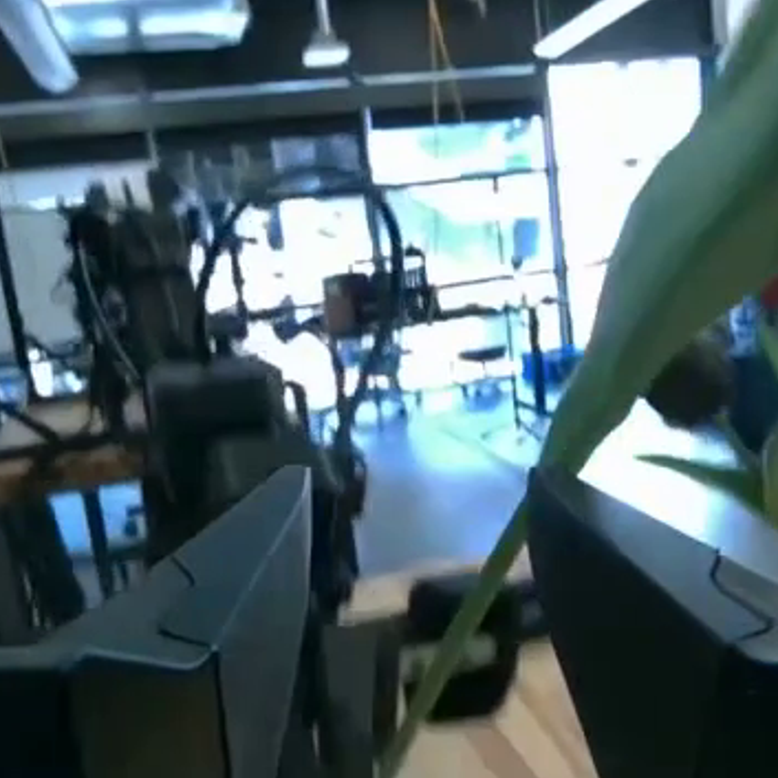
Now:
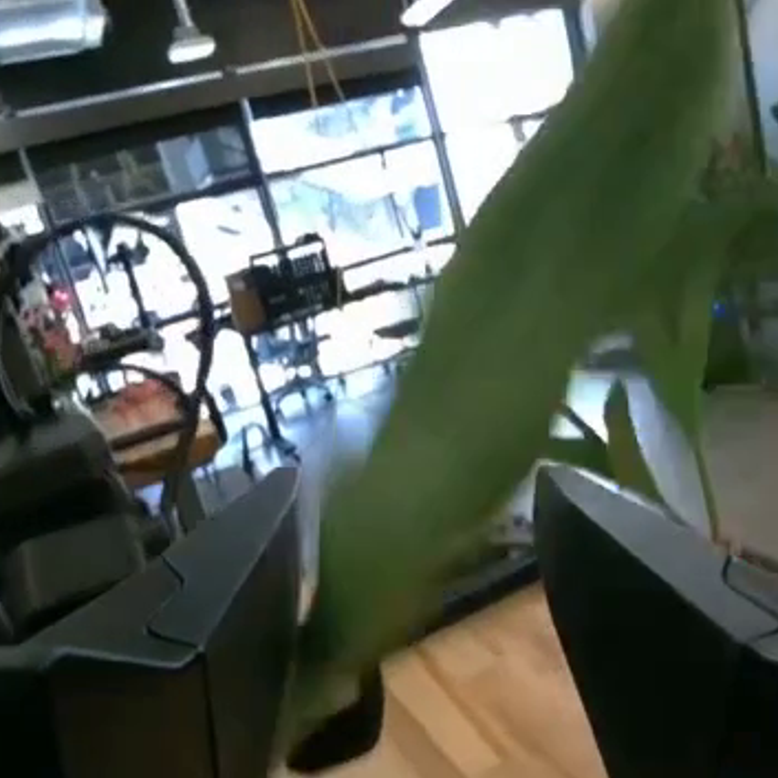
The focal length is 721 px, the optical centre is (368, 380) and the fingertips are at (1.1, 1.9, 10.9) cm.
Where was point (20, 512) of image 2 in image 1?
[206, 424]
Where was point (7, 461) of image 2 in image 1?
[197, 380]
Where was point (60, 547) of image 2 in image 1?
[252, 452]
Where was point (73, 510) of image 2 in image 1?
[251, 431]
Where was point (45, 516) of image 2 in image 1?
[225, 432]
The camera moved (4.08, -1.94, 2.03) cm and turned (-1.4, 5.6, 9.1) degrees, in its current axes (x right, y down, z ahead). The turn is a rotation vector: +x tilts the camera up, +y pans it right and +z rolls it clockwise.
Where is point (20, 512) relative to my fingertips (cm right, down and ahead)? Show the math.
In image 1: (206, 424)
Lens distortion: small
Without the rotation = (206, 424) rotated by (1.4, -5.6, -9.1) degrees = (139, 439)
Parallax in x = 139 - 20 = 119 px
Pixels from centre = 139 - 368 = -229 px
Depth = (focal length * move right - pixels from centre * move ahead) / parallax = (721 * 4.08 - (-229) * 2.03) / 119 = (2941.68 - (-464.87)) / 119 = 3406.55 / 119 = 28.6 cm
Right of the camera = (x - centre x) * depth / focal length = (20 - 368) * 28.6 / 721 = -13.8 cm
Down from the camera = (y - centre y) * depth / focal length = (512 - 380) * 28.6 / 721 = 5.2 cm
Offset = (right, down, depth) - fingertips = (-13.8, 5.2, 28.6) - (1.1, 1.9, 10.9) = (-14.9, 3.3, 17.7) cm
Would closing now pinch that exact spot? no
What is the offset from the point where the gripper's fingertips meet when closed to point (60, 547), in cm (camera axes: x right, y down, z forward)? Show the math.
In image 1: (252, 452)
Lens distortion: small
Without the rotation = (252, 452) rotated by (1.4, -5.6, -9.1) degrees = (191, 459)
Parallax in x = 191 - 60 = 131 px
Pixels from centre = 191 - 368 = -177 px
Depth = (focal length * move right - pixels from centre * move ahead) / parallax = (721 * 4.08 - (-177) * 2.03) / 131 = (2941.68 - (-359.31)) / 131 = 3300.99 / 131 = 25.2 cm
Right of the camera = (x - centre x) * depth / focal length = (60 - 368) * 25.2 / 721 = -10.8 cm
Down from the camera = (y - centre y) * depth / focal length = (547 - 380) * 25.2 / 721 = 5.8 cm
Offset = (right, down, depth) - fingertips = (-10.8, 5.8, 25.2) - (1.1, 1.9, 10.9) = (-11.9, 3.9, 14.3) cm
Would closing now pinch that exact spot? no
